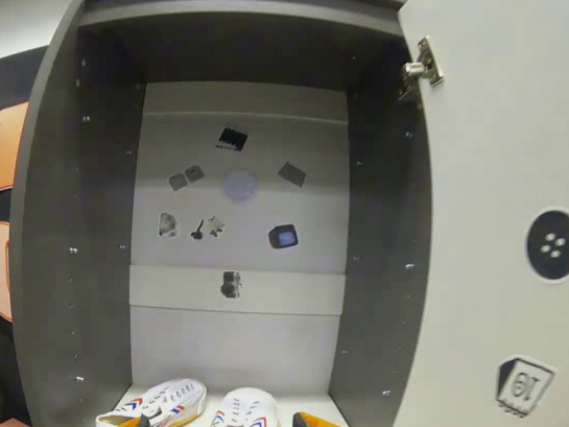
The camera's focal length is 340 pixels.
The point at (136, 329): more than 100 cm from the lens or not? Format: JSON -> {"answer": false}
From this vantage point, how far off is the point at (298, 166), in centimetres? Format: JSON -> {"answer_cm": 57}
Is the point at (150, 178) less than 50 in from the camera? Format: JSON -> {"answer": true}
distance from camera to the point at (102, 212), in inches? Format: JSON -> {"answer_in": 15}
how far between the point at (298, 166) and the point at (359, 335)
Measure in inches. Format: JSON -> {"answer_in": 13}
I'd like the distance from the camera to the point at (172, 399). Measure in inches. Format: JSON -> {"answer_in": 14}
